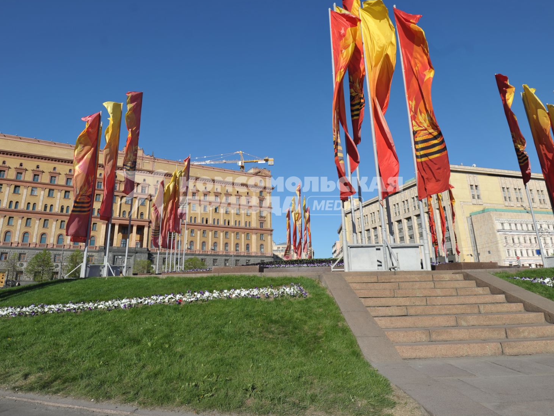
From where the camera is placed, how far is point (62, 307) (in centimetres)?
1067

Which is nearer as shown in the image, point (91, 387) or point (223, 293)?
point (91, 387)

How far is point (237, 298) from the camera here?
1011cm

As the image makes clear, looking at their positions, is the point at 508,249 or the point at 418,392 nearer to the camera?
the point at 418,392

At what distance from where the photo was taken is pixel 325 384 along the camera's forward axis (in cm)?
547

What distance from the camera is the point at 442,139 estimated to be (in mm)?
13431

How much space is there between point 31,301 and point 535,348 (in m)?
14.9

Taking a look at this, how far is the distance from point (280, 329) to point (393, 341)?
2.52m

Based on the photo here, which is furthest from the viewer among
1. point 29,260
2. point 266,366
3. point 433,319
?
point 29,260

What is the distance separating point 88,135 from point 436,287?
735 inches

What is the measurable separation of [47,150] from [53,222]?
1707 centimetres

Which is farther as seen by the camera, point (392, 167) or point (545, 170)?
point (545, 170)

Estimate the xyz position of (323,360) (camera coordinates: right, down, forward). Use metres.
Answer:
(0.82, 2.75, 6.47)

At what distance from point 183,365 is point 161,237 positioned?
25.5 meters

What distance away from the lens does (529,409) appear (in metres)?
4.66

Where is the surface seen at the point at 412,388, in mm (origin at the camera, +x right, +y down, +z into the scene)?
(1971, 2654, 5334)

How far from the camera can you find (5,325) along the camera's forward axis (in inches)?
363

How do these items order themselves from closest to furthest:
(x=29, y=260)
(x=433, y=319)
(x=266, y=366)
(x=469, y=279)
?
(x=266, y=366) → (x=433, y=319) → (x=469, y=279) → (x=29, y=260)

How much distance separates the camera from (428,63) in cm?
1421

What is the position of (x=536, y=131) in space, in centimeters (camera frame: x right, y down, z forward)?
(1416, -422, 1976)

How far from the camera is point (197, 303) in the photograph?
9874 mm

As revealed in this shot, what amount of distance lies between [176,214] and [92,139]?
10813 mm

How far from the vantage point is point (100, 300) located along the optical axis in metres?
11.2
